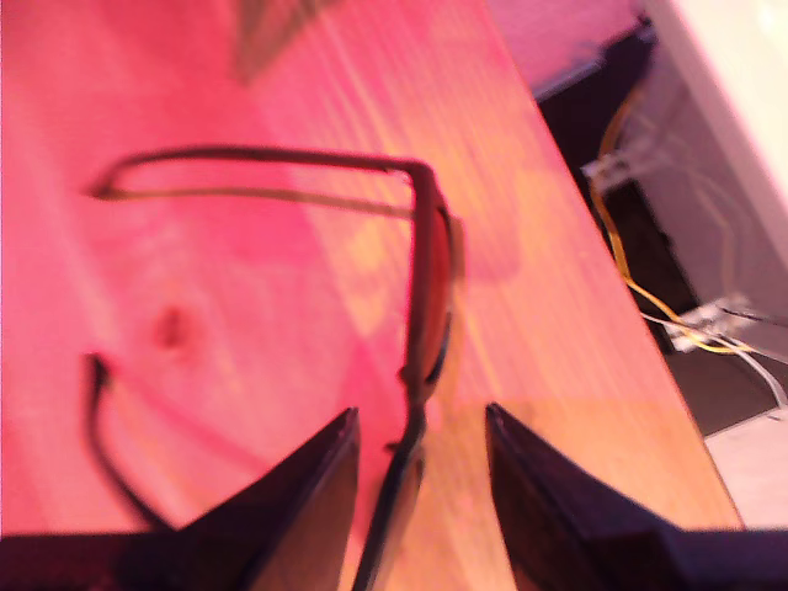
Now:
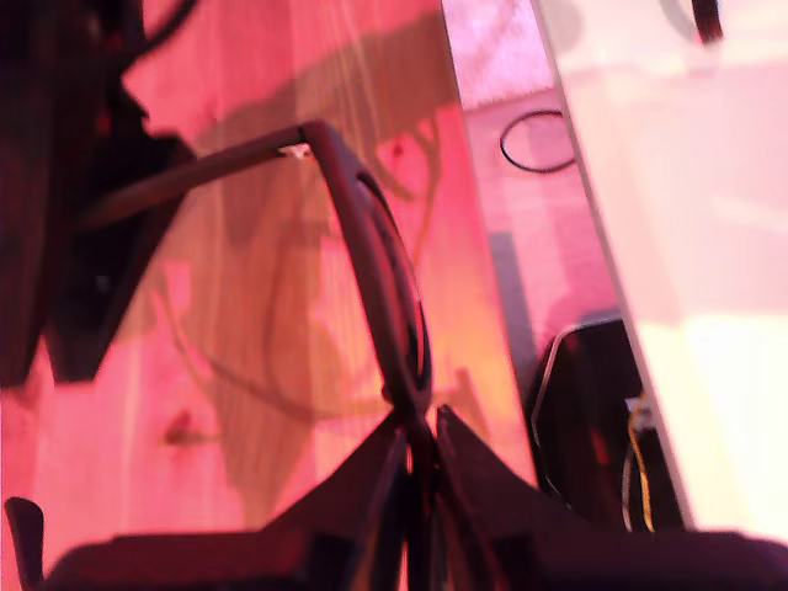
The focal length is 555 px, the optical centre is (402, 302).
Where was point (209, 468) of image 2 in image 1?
[228, 360]
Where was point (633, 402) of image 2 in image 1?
[593, 166]
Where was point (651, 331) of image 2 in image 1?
[720, 33]
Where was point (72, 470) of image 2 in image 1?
[64, 415]
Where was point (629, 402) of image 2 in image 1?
[588, 167]
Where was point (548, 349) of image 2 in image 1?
hidden
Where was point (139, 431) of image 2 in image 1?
[124, 347]
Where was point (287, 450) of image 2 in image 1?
[312, 312]
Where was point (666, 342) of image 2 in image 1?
[740, 42]
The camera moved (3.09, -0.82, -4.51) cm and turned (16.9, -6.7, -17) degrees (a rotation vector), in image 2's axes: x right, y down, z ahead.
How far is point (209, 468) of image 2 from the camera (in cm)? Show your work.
Same point in image 1: (228, 360)
Lens distortion: small
With the camera's turn undone = (228, 360) rotated by (-16.9, 6.7, 17) degrees = (254, 481)
Parallax in x = 254 − 209 = 45 px
Pixels from centre = 254 − 402 = -148 px
Depth = (focal length × move right − pixels from centre × move ahead) / parallax = (555 × 3.09 − (-148) × (-4.51)) / 45 = (1714.95 − 667.48) / 45 = 1047.47 / 45 = 23.3 cm
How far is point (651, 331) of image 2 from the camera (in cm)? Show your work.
Same point in image 1: (720, 33)
Lens distortion: small
With the camera's turn undone = (720, 33) rotated by (-16.9, 6.7, 17) degrees = (829, 310)
Parallax in x = 829 − 651 = 178 px
Pixels from centre = 829 − 402 = 427 px
Depth = (focal length × move right − pixels from centre × move ahead) / parallax = (555 × 3.09 − 427 × (-4.51)) / 178 = (1714.95 − (-1925.77)) / 178 = 3640.72 / 178 = 20.5 cm
